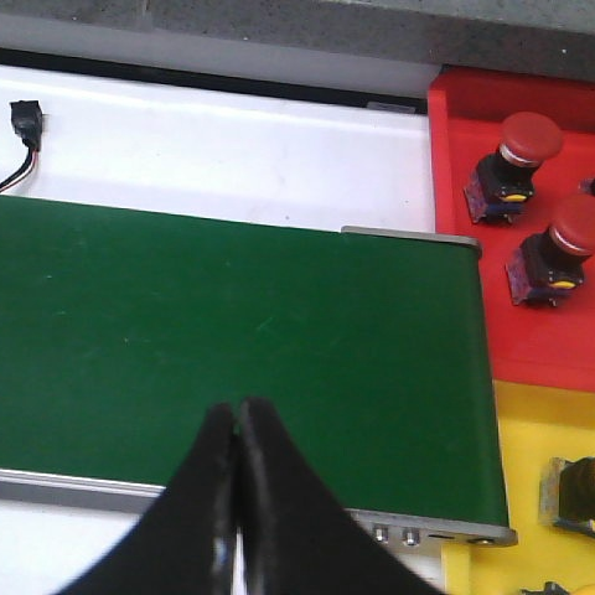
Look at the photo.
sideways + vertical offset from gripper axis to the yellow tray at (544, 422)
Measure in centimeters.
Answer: Move the gripper 17.5cm to the right and 13.0cm down.
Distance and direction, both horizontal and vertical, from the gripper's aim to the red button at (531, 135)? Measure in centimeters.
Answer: Shift it 17.3cm to the right and 2.4cm up.
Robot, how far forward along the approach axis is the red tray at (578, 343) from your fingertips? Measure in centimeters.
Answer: That'd be 25.2cm.
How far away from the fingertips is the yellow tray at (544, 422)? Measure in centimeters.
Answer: 30.3cm in a straight line.
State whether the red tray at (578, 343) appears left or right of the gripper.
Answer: Right, that's it.
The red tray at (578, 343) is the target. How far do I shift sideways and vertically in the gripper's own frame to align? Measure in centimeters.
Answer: The in-plane displacement from the gripper axis to the red tray at (578, 343) amounts to 20.9cm to the right and 10.0cm down.
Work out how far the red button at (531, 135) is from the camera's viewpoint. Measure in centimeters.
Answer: Maybe 37.2cm.
